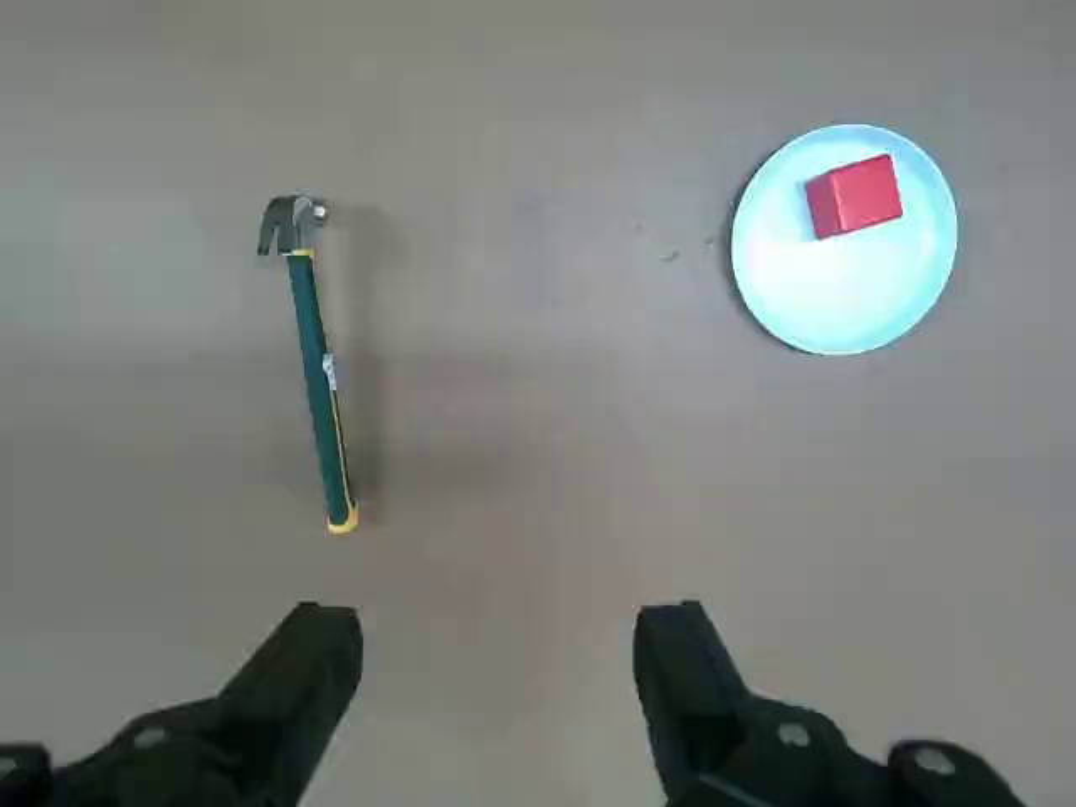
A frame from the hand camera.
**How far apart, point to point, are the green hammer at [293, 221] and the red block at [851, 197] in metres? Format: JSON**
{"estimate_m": 0.429}

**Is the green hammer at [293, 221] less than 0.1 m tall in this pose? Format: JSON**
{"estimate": true}

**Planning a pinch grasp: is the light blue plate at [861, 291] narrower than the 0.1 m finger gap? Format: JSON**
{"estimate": false}

